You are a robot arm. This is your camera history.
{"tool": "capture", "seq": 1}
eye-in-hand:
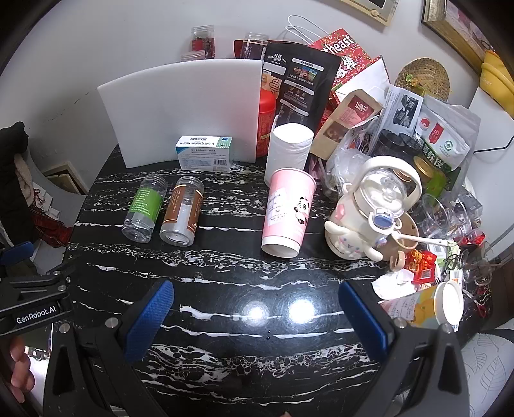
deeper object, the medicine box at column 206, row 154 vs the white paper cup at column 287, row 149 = medicine box
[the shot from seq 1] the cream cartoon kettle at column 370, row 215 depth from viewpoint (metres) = 0.23
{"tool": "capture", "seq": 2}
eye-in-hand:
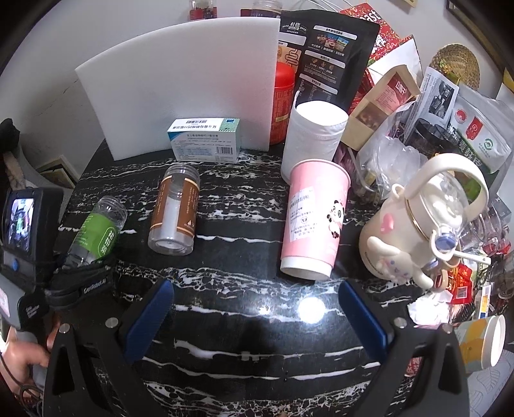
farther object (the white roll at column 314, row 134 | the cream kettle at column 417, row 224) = white roll
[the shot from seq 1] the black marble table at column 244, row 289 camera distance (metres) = 0.31
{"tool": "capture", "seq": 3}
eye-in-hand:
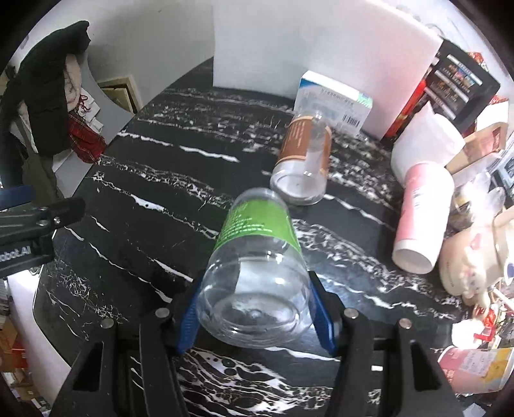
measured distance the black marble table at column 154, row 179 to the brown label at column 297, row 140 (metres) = 0.19
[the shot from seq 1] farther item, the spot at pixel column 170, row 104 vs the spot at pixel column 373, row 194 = spot at pixel column 170, row 104
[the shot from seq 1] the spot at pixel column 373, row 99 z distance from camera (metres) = 0.30
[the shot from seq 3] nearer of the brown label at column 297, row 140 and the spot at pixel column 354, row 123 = brown label at column 297, row 140
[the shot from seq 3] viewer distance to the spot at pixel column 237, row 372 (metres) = 0.16
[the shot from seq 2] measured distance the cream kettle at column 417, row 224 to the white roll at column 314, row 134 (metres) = 0.16
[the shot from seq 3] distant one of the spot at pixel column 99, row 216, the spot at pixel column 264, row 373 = spot at pixel column 99, row 216
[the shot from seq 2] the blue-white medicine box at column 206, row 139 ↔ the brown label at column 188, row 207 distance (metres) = 0.13
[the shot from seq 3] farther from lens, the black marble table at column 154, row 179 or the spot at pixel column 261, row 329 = black marble table at column 154, row 179
